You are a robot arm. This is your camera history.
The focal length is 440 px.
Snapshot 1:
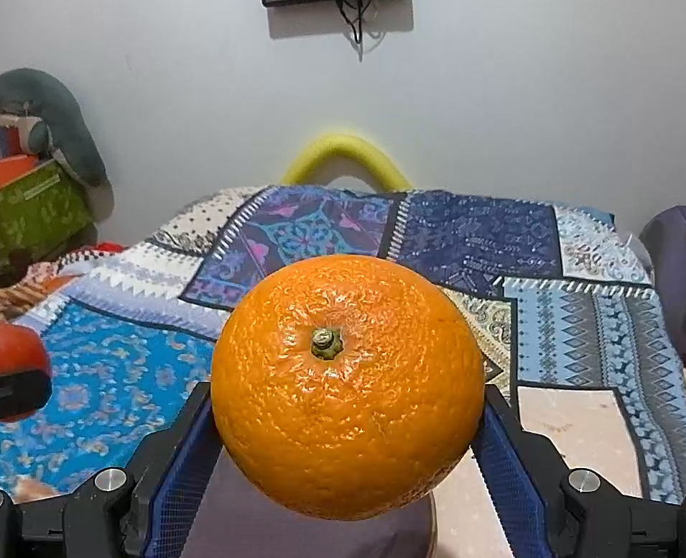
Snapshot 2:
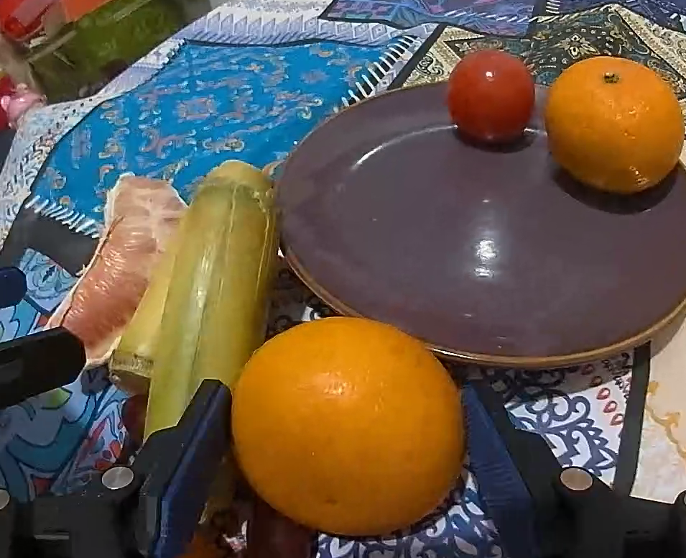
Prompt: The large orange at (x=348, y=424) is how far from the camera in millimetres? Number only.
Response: 91

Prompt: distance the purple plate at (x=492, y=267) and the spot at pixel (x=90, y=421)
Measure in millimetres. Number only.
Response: 180

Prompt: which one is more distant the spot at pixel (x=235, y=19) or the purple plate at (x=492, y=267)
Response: spot at pixel (x=235, y=19)

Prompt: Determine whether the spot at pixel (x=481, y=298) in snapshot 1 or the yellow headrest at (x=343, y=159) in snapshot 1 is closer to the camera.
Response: spot at pixel (x=481, y=298) in snapshot 1

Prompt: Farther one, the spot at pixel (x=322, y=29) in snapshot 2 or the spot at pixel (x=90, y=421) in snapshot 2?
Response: spot at pixel (x=322, y=29) in snapshot 2

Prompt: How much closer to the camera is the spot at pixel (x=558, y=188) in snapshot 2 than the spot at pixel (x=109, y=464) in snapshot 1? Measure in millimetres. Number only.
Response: 97

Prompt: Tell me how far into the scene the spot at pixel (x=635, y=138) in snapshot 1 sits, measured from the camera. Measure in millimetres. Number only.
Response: 1080

